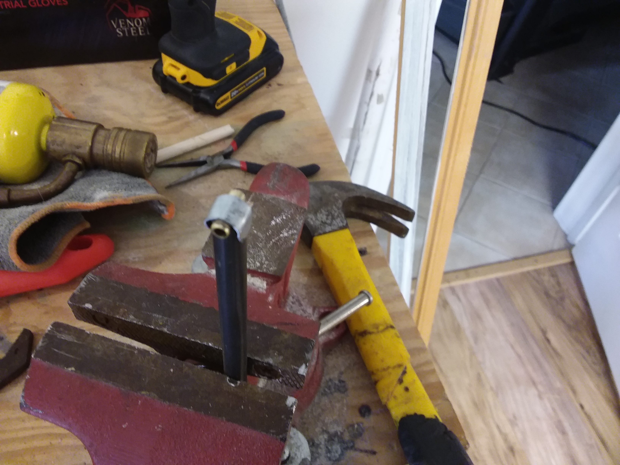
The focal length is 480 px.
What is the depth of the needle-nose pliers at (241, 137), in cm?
47.6
